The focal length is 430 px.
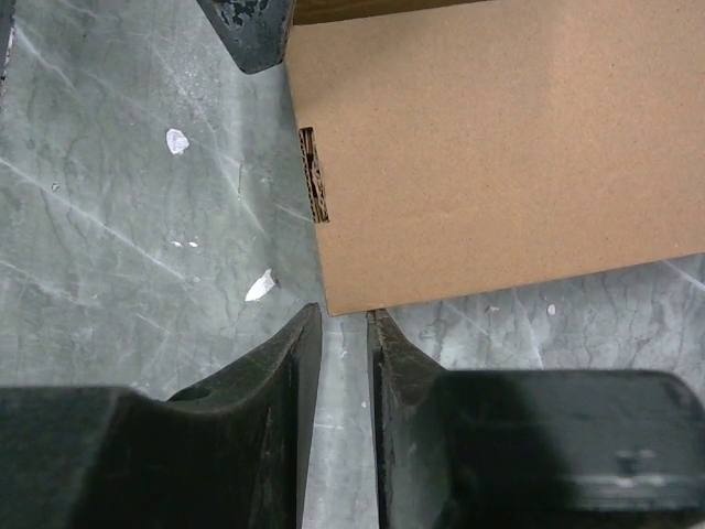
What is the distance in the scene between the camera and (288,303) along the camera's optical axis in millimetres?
190

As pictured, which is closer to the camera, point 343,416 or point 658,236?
point 658,236

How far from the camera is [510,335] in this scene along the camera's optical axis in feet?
0.647

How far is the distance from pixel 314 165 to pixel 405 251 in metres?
0.039

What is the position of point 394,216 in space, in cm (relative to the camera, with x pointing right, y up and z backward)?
(1.1, 1.4, -13.7)

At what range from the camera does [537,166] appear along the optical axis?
139mm

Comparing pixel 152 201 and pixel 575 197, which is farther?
pixel 152 201

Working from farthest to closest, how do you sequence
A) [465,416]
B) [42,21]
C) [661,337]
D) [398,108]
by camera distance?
[661,337] > [42,21] > [398,108] > [465,416]

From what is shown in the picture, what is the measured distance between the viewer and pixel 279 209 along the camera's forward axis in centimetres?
18.7

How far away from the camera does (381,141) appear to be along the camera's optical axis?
0.443 ft

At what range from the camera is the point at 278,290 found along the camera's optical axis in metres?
0.190

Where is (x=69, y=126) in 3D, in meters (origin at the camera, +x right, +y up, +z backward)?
(-0.122, 0.057, -0.180)

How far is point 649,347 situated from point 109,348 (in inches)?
9.67

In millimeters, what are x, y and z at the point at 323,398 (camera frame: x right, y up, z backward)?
(-17, -62, -195)

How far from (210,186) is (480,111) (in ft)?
0.374

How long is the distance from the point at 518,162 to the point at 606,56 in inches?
1.74

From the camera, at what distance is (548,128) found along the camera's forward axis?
0.452 ft

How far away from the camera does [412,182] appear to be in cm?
13.7

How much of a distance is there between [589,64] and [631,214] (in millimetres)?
50

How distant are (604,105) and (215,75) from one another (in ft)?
0.489

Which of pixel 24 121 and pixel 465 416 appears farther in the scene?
pixel 24 121

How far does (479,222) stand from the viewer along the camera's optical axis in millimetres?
139

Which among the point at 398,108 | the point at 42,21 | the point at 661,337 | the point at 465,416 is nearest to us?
the point at 465,416
